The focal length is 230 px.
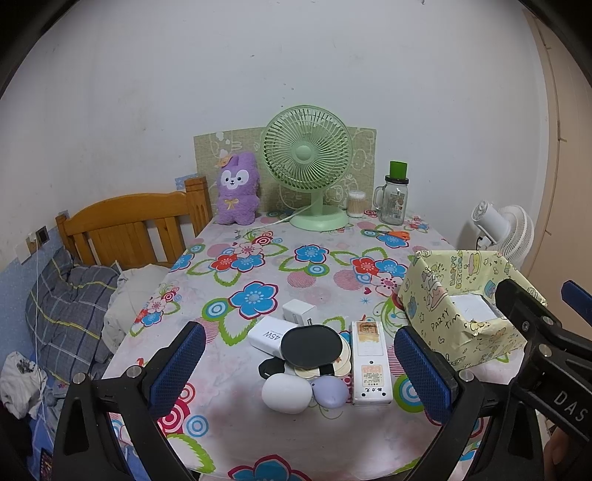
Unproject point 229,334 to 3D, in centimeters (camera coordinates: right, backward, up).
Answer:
(-10.0, -30.8, -11.0)

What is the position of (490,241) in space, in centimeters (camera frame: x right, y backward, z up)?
(73.1, -63.7, 6.7)

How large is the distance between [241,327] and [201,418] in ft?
0.494

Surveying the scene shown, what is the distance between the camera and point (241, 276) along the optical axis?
1.431 feet

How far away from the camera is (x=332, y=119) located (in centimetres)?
43.2

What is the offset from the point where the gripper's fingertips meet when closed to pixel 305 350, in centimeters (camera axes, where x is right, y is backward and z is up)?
(0.8, -11.6, -7.1)

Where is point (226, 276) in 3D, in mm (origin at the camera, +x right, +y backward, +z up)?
(-144, -438, -35)

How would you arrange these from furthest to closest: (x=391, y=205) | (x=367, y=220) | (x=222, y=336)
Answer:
(x=367, y=220), (x=391, y=205), (x=222, y=336)

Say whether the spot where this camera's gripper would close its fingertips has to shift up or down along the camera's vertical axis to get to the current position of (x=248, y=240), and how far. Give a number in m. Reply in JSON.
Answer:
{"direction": "up", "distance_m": 0.080}

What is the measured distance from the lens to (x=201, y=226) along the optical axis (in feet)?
2.411

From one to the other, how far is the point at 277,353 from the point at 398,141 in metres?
0.727

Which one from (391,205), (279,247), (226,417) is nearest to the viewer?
(226,417)

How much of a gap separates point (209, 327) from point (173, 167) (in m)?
0.627

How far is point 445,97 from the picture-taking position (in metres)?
0.529

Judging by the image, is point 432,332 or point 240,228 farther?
point 240,228

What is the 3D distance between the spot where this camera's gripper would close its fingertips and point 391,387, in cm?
16.7

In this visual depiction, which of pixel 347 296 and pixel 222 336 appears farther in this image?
pixel 347 296

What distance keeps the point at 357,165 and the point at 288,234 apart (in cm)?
34.2

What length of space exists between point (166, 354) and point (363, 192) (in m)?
0.692

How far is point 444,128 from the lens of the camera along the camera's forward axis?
0.593 metres

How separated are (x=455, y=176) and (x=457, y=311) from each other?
753 millimetres

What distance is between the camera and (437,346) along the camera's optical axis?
0.216 meters

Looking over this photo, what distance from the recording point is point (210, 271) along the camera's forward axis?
45.1cm

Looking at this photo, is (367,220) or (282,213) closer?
(367,220)

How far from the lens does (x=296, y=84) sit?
1.803ft

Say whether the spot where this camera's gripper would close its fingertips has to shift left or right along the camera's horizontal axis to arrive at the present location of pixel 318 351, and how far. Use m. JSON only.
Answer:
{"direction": "right", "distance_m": 0.024}

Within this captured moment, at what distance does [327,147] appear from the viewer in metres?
0.459
